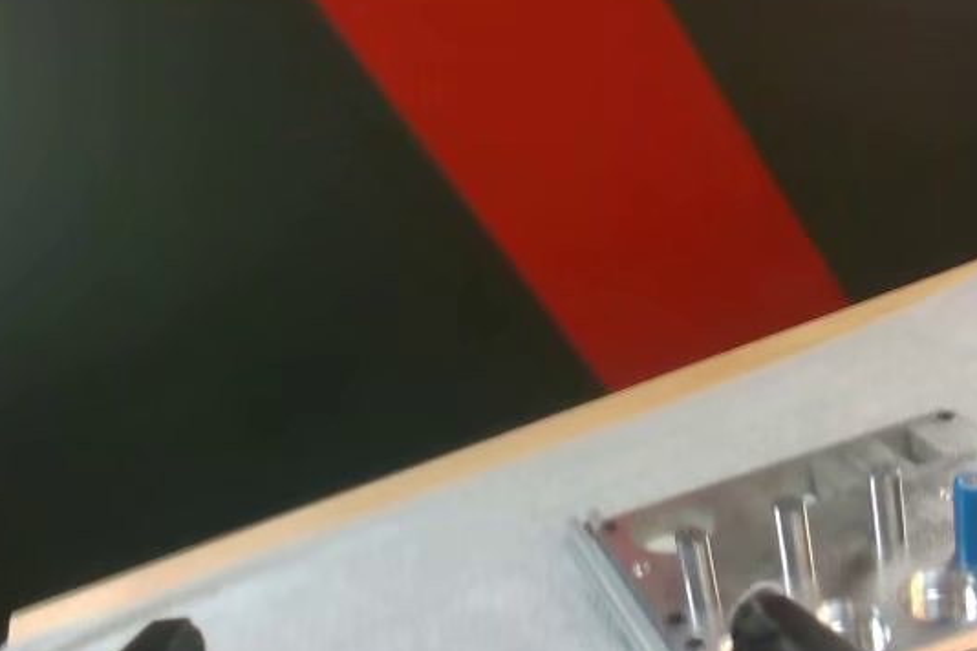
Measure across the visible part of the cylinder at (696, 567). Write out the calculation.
True size ≈ 5.5 cm
Edge pixels: (690, 528), (707, 634)
Size in pixels = √((707 − 690)² + (634 − 528)²) = 107 px
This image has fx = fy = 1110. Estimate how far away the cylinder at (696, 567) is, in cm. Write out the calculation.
Distance = focal length × true size / size in pixels = 1110 × 5.5 / 107 = 57.1 cm
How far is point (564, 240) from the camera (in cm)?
122.8
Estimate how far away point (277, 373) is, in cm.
120.1
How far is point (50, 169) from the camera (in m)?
1.06
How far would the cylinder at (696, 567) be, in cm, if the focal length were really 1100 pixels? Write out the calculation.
Distance = focal length × true size / size in pixels = 1100 × 5.5 / 107 = 56.5 cm
